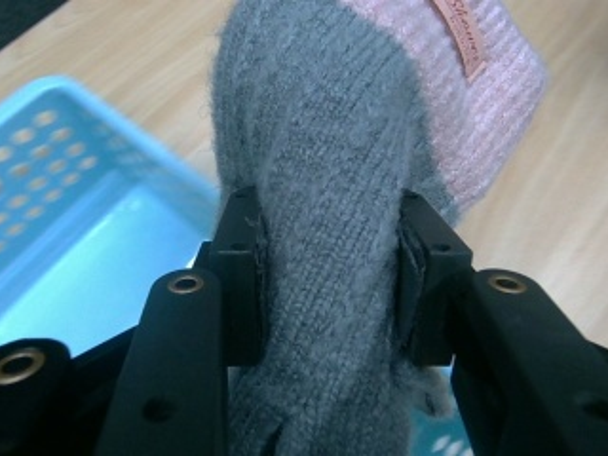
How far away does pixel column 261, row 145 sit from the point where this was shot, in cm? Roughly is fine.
9 centimeters
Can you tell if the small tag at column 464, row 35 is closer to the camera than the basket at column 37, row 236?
Yes
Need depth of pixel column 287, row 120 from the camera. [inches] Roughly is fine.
3 inches
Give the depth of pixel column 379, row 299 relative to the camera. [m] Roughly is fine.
0.09 meters
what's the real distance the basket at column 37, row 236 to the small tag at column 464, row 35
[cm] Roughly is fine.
28 centimeters
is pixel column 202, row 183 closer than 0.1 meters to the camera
No
